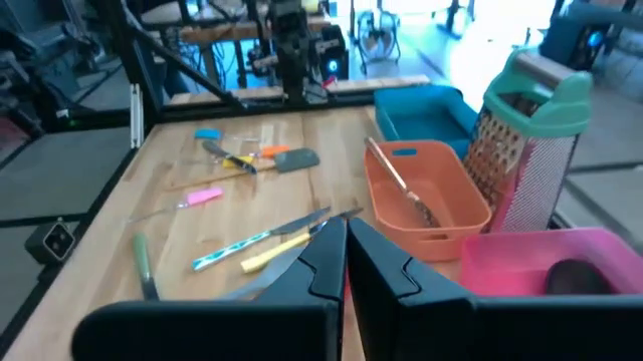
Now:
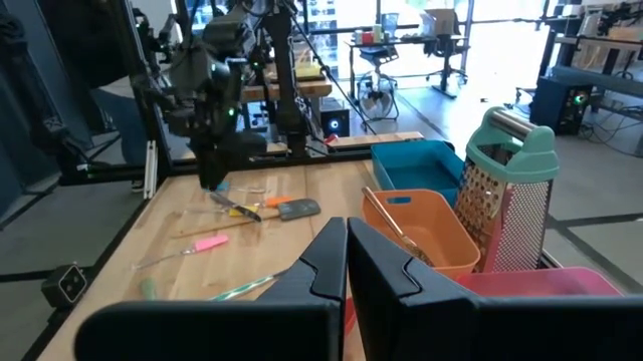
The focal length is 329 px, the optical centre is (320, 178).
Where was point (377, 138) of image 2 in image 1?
[379, 82]
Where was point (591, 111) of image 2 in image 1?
[604, 53]
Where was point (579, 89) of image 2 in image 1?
[594, 29]
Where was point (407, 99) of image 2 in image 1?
[410, 39]
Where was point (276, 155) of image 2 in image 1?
[272, 101]
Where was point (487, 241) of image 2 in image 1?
[499, 198]
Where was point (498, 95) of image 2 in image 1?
[506, 36]
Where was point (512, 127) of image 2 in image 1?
[541, 74]
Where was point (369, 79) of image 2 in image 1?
[370, 16]
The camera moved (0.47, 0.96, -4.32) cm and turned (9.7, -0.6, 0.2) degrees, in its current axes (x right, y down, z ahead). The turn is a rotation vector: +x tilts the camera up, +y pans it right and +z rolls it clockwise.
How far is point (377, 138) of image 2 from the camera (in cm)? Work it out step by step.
Same point in image 1: (379, 82)
Lens distortion: small
Without the rotation = (379, 82) rotated by (-9.7, 0.6, -0.2) degrees = (380, 140)
Parallax in x = 380 − 377 = 3 px, too small to triangulate
Depth ≈ 102.0 cm
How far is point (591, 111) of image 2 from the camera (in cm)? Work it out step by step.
Same point in image 1: (604, 53)
Lens distortion: small
Without the rotation = (604, 53) rotated by (-9.7, 0.6, -0.2) degrees = (596, 112)
Parallax in x = 596 − 591 = 5 px, too small to triangulate
Depth ≈ 331.3 cm
